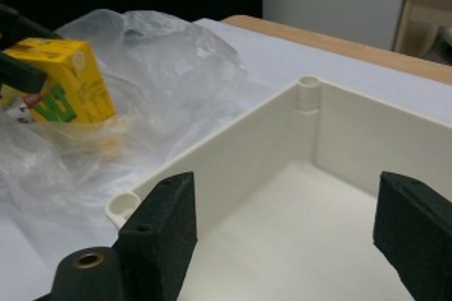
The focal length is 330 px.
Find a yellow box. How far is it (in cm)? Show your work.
Position in the image: (73, 100)
Edges: (44, 40), (75, 121)
Apparent span = √((75 - 44)² + (121 - 40)²) = 87 px
Actual span ≈ 7.2 cm
Depth = focal length × actual span / apparent span = 330 × 7.2 / 87 = 27.3 cm
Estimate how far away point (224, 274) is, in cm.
23.0
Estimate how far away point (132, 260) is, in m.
0.07
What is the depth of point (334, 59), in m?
0.47
